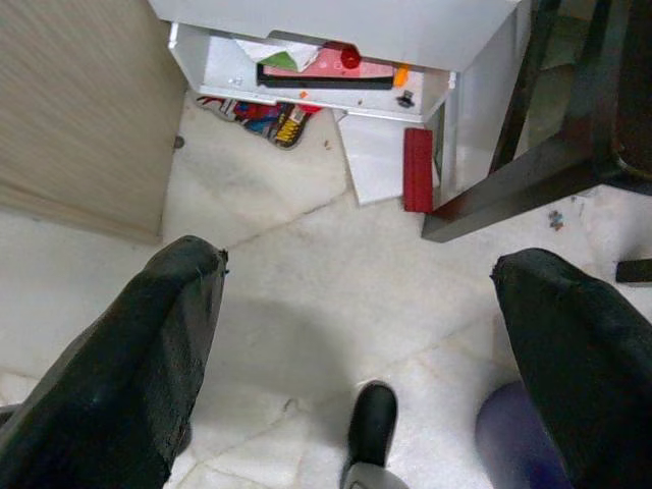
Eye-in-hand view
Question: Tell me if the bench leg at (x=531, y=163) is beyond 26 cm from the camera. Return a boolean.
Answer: True

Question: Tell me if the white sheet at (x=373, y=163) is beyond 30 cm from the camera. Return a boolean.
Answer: True

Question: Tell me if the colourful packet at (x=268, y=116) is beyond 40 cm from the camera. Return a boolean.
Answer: True

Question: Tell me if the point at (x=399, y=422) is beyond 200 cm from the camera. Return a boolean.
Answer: False

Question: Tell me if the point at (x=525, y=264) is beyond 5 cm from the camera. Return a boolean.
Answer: True

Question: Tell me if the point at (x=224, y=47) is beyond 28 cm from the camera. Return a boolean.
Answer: True

